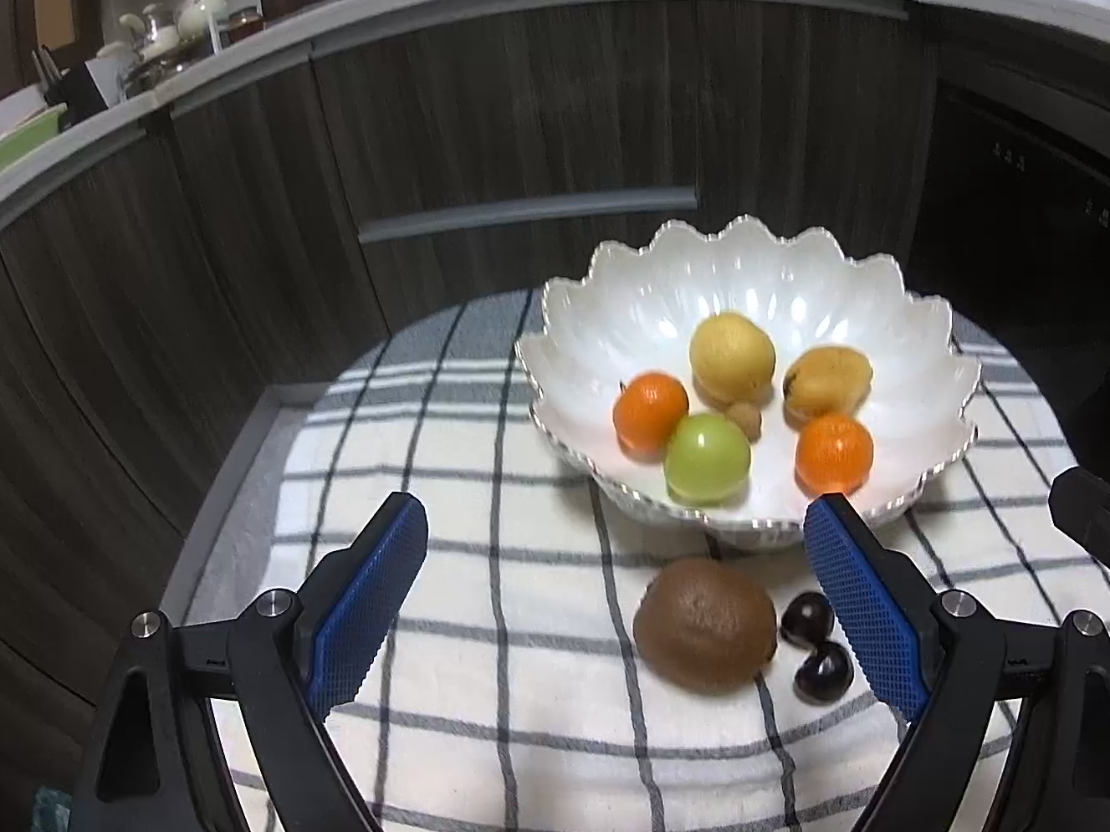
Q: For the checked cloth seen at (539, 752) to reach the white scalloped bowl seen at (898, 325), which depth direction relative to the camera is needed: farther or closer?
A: farther
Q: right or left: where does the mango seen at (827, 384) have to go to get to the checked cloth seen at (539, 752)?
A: left
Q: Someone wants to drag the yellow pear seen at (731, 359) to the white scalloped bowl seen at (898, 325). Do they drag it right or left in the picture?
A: right
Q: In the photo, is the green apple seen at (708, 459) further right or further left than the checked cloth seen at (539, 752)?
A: right
